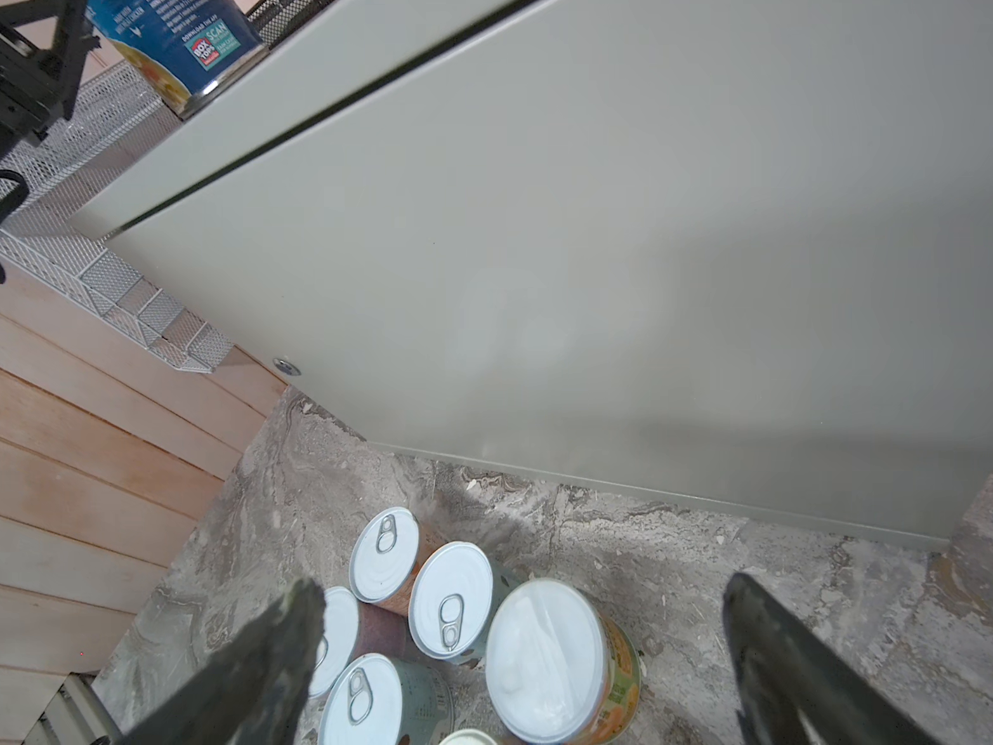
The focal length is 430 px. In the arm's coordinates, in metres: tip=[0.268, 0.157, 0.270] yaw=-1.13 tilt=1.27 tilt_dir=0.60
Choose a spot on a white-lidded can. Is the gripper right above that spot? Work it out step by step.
White-lidded can: at (460, 587)
Spot straight below the gripper: (709, 718)
Offset right in the picture ≈ -0.147 m
Offset up in the picture ≈ 0.076 m
Picture right, in the arm's axes = (cos(yaw), sin(yaw)) = (cos(-1.13), sin(-1.13)) = (0.427, -0.904)
Picture up, in the arm's axes = (-sin(yaw), cos(yaw)) = (0.904, 0.427)
Move = offset right × picture right + offset up × picture up = -0.147 × (0.427, -0.904) + 0.076 × (0.904, 0.427) = (0.006, 0.165) m
New position = tip + move = (0.268, 0.157) + (0.006, 0.165) = (0.274, 0.322) m
Distance to move = √(0.006² + 0.165²) = 0.165 m
Lined up (within 0.02 m)? 0.165 ≥ 0.02, so no
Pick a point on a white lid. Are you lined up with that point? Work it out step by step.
White lid: at (545, 635)
Spot straight below the gripper: (709, 718)
Offset right in the picture ≈ -0.069 m
Offset up in the picture ≈ 0.032 m
Picture right, in the arm's axes = (cos(yaw), sin(yaw)) = (cos(-1.13), sin(-1.13)) = (0.427, -0.904)
Picture up, in the arm's axes = (-sin(yaw), cos(yaw)) = (0.904, 0.427)
Move = offset right × picture right + offset up × picture up = -0.069 × (0.427, -0.904) + 0.032 × (0.904, 0.427) = (-0.001, 0.076) m
New position = tip + move = (0.268, 0.157) + (-0.001, 0.076) = (0.267, 0.233) m
Distance to move = √((-0.001)² + 0.076²) = 0.076 m
Lined up (within 0.02 m)? 0.076 ≥ 0.02, so no
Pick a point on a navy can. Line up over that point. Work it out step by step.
Navy can: at (177, 29)
Spot straight below the gripper: (709, 718)
Offset right in the picture ≈ -0.173 m
Offset up in the picture ≈ 0.311 m
Picture right, in the arm's axes = (cos(yaw), sin(yaw)) = (cos(-1.13), sin(-1.13)) = (0.427, -0.904)
Picture up, in the arm's axes = (-sin(yaw), cos(yaw)) = (0.904, 0.427)
Move = offset right × picture right + offset up × picture up = -0.173 × (0.427, -0.904) + 0.311 × (0.904, 0.427) = (0.207, 0.289) m
New position = tip + move = (0.268, 0.157) + (0.207, 0.289) = (0.475, 0.446) m
Distance to move = √(0.207² + 0.289²) = 0.355 m
Lined up before the move (within 0.02 m)? 0.355 ≥ 0.02, so no
